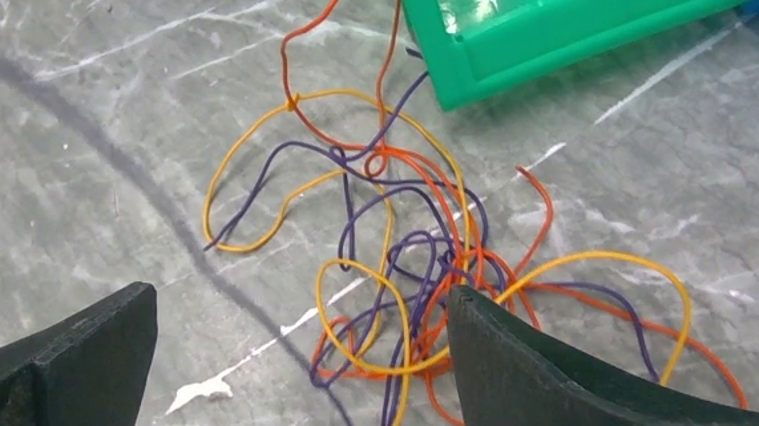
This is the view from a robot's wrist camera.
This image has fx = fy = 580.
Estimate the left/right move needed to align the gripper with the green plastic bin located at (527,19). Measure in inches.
right: 3.2

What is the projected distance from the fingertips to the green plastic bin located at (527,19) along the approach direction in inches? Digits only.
4.4

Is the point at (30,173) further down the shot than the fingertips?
no

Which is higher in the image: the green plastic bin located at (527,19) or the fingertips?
the green plastic bin located at (527,19)

